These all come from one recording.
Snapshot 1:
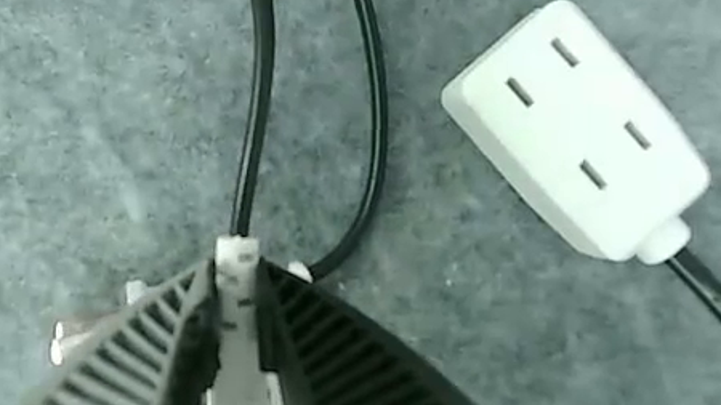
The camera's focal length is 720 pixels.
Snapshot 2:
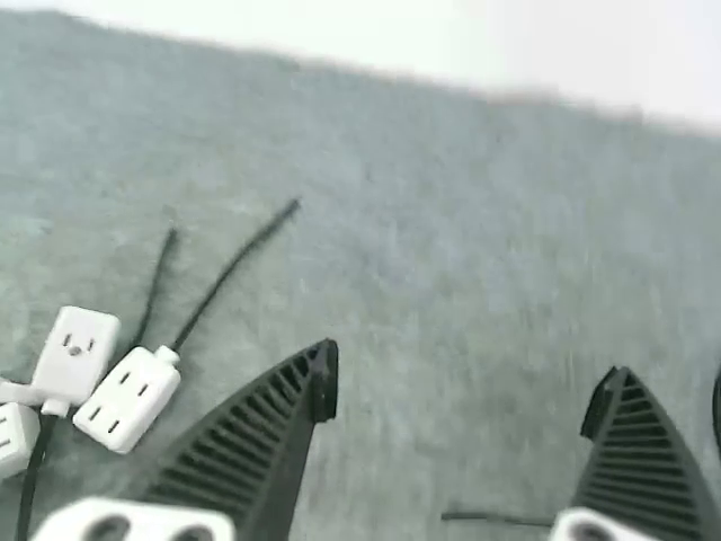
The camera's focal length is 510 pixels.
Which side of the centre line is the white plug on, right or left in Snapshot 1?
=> right
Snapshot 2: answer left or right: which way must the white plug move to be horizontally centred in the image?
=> right
